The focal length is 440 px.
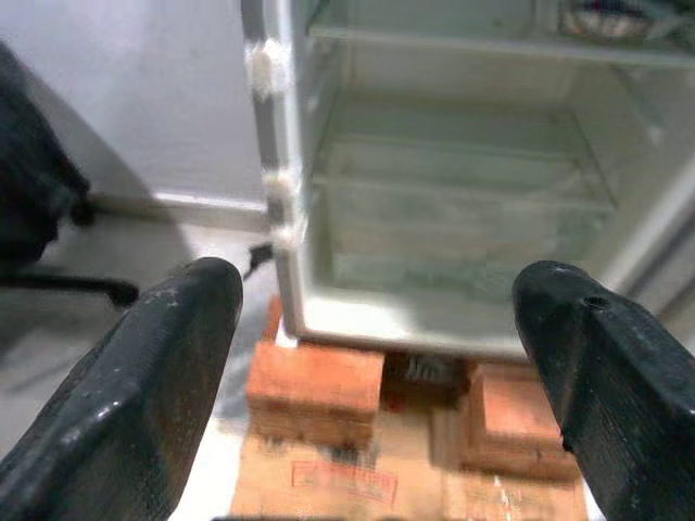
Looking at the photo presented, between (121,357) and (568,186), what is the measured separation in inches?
23.28

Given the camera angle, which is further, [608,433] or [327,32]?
[327,32]

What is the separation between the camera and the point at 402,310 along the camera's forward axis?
0.688m

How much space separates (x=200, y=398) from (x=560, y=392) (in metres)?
0.066

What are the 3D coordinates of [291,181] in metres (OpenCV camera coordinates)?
(-0.062, -0.076, 0.448)

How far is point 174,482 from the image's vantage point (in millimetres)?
70

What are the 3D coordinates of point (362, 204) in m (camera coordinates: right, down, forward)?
(0.013, -0.068, 0.579)

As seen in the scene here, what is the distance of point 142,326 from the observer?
0.065m

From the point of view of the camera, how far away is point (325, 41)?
0.454m

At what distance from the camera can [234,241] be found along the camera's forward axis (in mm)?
1067

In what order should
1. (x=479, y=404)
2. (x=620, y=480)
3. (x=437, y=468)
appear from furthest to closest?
(x=437, y=468) > (x=479, y=404) > (x=620, y=480)

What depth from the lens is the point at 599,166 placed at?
0.579 meters

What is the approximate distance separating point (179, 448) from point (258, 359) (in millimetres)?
634

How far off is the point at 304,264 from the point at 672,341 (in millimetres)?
528

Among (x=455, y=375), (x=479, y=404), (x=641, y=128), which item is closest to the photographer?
(x=641, y=128)

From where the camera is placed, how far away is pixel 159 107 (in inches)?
34.69

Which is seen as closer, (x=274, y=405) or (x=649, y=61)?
(x=649, y=61)

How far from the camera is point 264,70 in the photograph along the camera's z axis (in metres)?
0.359

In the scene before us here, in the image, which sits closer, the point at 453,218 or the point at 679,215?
the point at 679,215

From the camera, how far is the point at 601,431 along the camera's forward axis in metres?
0.069

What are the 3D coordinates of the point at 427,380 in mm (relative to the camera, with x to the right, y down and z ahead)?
(148, 246, 856)

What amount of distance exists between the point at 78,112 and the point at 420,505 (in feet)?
3.315

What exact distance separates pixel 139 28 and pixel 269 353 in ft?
2.042
